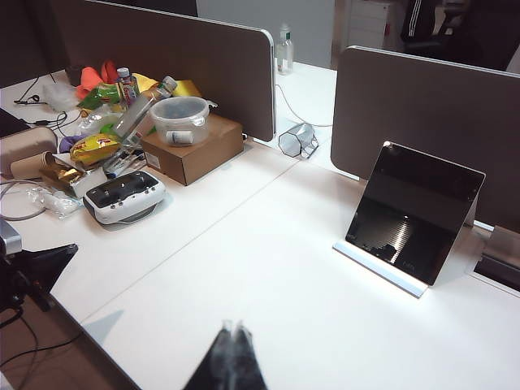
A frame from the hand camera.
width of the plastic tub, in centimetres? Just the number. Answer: 13.2
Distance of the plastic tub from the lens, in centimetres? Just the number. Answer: 100.2
